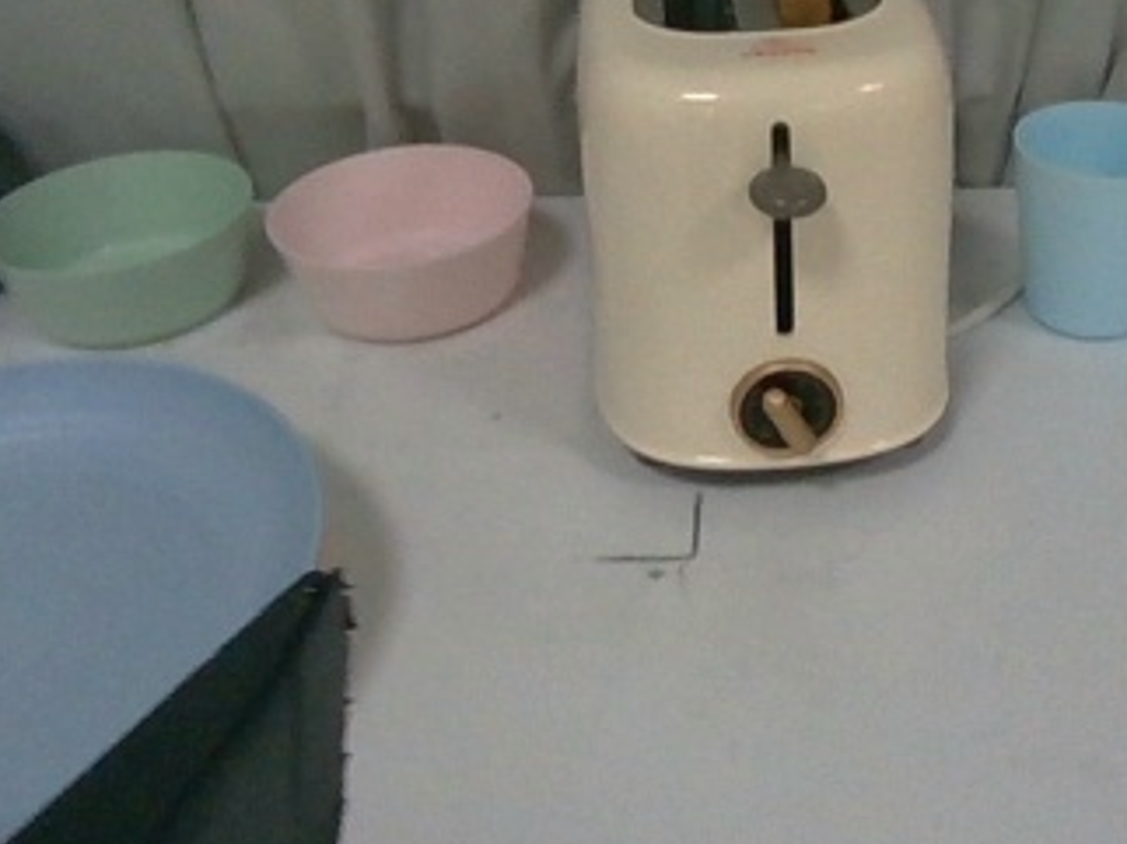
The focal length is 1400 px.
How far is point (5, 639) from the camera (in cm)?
45.7
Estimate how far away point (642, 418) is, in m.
0.502
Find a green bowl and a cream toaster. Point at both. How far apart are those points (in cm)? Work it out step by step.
Green bowl: at (166, 271), depth ≈ 60.5 cm
Cream toaster: at (764, 155), depth ≈ 44.6 cm
Gap across the image ≈ 25.8 cm
Depth gap = 60.5 − 44.6 = 15.9 cm
Straight-line distance = √(gap across the image² + depth gap²) = √(25.8² + 15.9²) = 30.3 cm
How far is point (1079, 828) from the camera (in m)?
0.383
